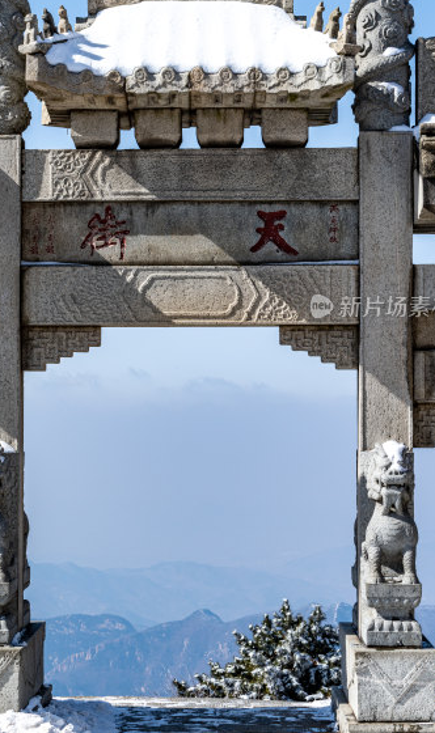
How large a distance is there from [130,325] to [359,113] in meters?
2.31

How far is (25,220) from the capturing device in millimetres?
8952

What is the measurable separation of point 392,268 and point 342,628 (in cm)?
278

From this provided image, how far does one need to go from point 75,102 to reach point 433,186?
2.60 m

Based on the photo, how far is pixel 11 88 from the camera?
29.6ft

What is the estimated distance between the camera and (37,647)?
30.6 feet

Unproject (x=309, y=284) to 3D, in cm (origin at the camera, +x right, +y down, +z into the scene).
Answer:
(66, -59, 886)

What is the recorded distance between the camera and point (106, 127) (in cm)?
892

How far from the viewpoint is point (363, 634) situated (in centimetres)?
881

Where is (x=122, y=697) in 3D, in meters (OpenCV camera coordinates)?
(-0.82, 2.86, 10.85)

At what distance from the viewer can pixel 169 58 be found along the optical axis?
869 centimetres

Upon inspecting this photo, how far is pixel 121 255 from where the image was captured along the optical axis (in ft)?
29.1

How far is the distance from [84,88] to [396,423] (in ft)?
10.6

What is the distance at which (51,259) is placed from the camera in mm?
8932

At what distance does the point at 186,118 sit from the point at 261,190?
809 millimetres

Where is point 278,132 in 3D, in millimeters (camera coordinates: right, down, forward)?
(441, -1689, 8878)

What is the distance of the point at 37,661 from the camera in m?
9.35

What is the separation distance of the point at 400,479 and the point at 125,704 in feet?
11.3
